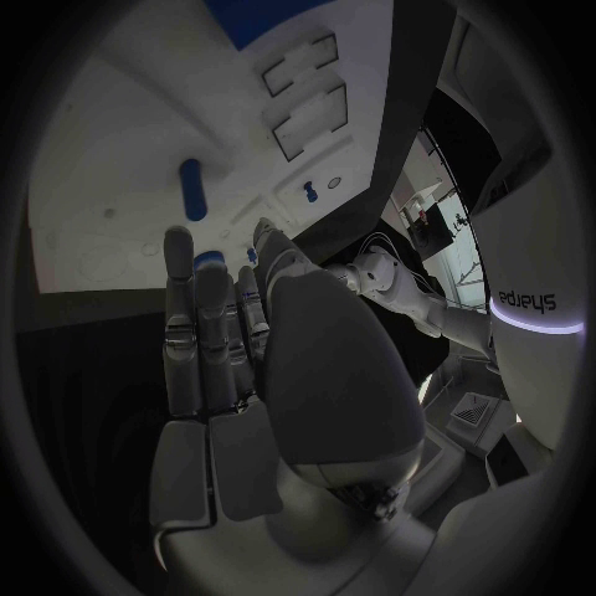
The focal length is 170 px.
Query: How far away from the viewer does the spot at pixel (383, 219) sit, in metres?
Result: 1.350m
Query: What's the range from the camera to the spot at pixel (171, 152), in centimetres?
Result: 8.1cm
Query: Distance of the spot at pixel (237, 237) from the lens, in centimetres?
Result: 24.3cm
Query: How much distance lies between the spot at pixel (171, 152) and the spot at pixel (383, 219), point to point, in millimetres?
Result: 1640mm
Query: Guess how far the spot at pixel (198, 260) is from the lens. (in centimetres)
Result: 22.7cm
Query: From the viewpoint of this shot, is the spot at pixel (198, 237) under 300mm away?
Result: Yes
